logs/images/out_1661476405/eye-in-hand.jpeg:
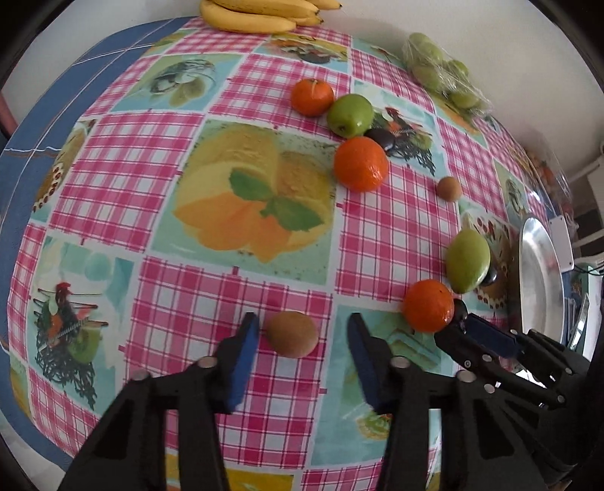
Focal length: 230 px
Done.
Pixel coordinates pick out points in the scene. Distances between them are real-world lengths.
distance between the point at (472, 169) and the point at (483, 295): 16 cm
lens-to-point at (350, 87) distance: 20 cm
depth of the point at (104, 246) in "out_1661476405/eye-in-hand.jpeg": 12 cm
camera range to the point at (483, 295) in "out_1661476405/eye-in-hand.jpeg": 17 cm
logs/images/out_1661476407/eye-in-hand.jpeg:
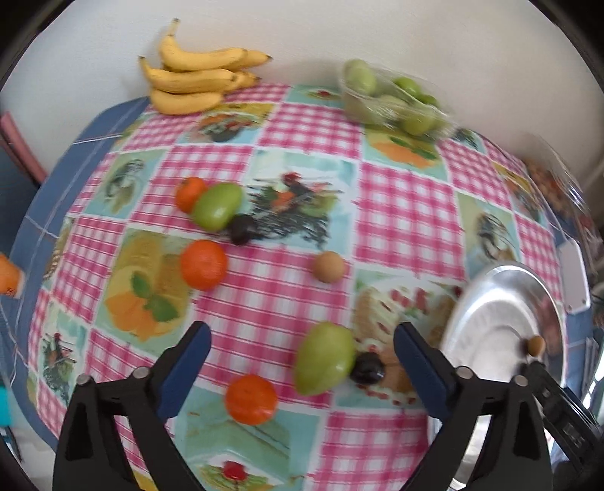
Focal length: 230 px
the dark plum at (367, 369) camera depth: 14 cm
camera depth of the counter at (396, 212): 22 cm
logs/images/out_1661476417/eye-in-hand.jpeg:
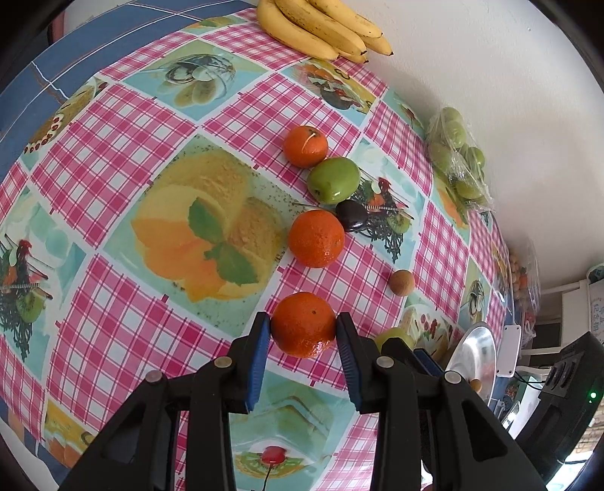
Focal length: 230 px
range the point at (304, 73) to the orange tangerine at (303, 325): 28 cm
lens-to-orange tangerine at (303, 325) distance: 11 cm
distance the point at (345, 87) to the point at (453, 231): 26 cm
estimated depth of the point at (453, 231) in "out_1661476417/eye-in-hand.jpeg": 29 cm
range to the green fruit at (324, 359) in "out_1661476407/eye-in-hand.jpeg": 13 cm
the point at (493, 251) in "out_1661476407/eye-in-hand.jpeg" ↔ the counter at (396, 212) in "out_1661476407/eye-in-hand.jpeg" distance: 14 cm
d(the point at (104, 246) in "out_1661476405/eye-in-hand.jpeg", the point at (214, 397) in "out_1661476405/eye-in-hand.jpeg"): 13 cm
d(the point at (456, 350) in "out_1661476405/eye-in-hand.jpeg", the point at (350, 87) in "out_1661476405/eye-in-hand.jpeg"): 27 cm
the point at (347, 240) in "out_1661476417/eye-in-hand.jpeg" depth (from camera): 20 cm
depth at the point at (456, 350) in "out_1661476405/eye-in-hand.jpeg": 12 cm
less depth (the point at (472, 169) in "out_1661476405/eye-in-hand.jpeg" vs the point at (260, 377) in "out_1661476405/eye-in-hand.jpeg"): the point at (260, 377) in "out_1661476405/eye-in-hand.jpeg"
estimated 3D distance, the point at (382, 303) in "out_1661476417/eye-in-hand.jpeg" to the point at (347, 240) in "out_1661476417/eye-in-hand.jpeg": 7 cm
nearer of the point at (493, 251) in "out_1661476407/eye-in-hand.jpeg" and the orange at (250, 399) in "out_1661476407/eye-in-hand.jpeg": the orange at (250, 399) in "out_1661476407/eye-in-hand.jpeg"
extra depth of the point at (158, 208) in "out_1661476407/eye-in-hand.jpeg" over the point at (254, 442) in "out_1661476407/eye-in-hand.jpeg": 8 cm
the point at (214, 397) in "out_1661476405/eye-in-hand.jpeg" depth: 6 cm
